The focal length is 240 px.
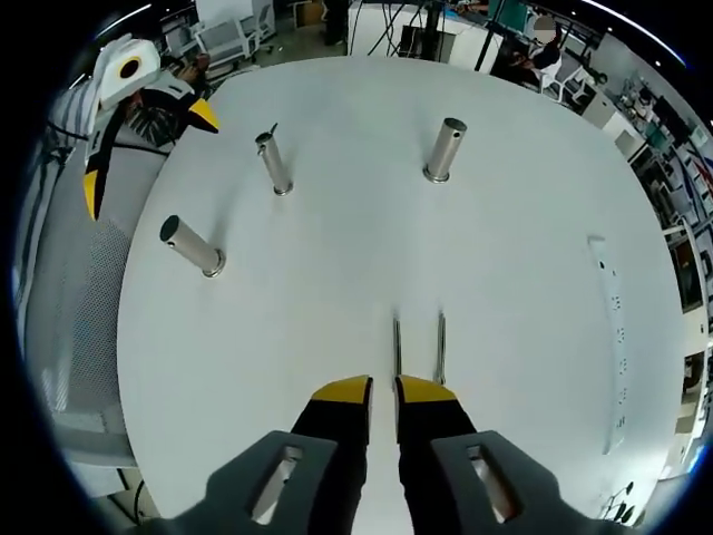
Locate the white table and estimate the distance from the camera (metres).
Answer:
[335,290], 0.164 metres

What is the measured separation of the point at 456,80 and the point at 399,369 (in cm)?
46.9

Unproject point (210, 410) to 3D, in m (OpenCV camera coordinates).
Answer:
(-0.124, 0.106, 0.125)

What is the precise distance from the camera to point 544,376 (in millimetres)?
145

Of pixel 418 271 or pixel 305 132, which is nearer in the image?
pixel 418 271

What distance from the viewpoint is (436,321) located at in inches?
6.28

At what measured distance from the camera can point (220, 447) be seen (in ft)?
0.376

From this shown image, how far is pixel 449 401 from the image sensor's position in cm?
7.7

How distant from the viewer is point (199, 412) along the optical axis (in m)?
0.123

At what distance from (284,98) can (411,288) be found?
31.6 cm

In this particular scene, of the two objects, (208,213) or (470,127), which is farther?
(470,127)

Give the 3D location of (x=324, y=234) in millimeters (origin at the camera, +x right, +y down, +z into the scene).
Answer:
(-37, -29, 178)

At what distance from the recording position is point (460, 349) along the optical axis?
0.153 m

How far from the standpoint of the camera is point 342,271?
16.9 centimetres

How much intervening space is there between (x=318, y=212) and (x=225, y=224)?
87mm

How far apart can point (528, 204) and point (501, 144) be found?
100 millimetres

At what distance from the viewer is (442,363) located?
14.7cm

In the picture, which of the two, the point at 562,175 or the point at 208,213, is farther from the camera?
the point at 562,175
